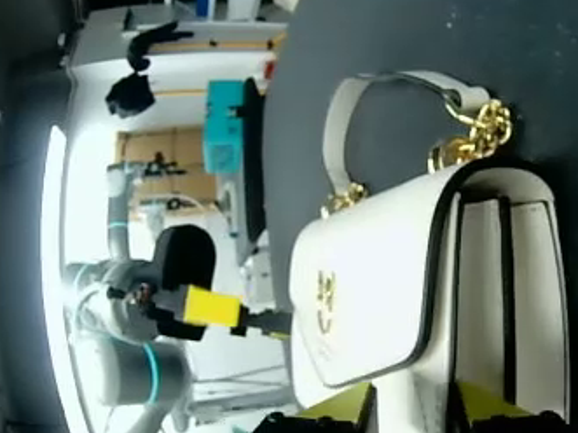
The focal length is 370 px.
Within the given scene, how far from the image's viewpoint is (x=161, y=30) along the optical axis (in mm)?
3082

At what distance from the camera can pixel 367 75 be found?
0.245 meters

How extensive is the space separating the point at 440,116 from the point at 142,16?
13.573 feet

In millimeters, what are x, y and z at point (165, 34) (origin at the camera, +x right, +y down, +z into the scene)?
(-1297, -1675, 3089)

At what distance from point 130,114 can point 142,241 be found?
3.737 ft

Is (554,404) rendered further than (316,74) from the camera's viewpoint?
No

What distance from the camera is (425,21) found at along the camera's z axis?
0.178 m

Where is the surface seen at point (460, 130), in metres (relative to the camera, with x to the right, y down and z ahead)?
(0.075, -0.041, 0.152)

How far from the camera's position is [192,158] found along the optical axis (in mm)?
3374

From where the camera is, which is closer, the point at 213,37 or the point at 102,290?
the point at 102,290

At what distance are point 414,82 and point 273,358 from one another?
3.010 m

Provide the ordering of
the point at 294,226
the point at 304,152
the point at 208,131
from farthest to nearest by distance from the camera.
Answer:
the point at 208,131, the point at 294,226, the point at 304,152

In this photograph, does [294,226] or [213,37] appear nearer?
[294,226]

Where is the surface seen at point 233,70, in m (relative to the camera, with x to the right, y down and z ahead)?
(-0.649, -1.455, 3.570)

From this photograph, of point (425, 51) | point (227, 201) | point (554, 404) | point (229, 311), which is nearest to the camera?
point (554, 404)

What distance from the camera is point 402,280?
0.104 meters

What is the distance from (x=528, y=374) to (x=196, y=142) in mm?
3560

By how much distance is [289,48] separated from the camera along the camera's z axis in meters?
0.584

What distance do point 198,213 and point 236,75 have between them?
1.514 m

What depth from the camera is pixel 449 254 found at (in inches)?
3.54

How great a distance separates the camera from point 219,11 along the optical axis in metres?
3.329

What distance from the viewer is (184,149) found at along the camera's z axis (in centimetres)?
339.2

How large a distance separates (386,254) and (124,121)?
12.265 ft
